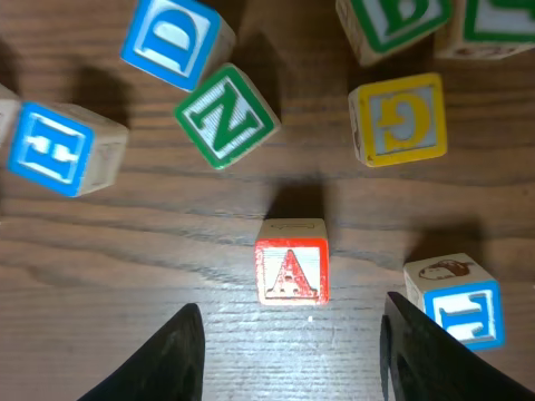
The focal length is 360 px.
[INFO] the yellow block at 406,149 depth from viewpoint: 13cm.
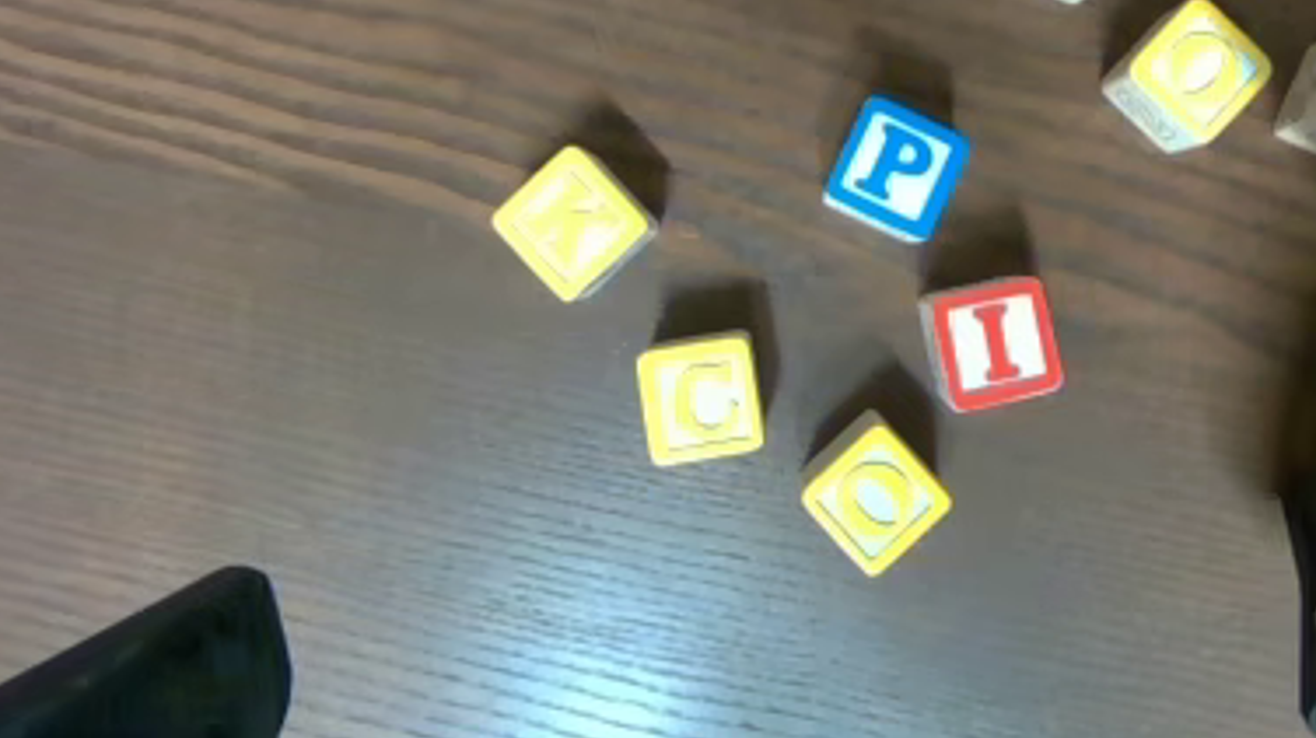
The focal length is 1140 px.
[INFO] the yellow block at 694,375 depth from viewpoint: 30cm.
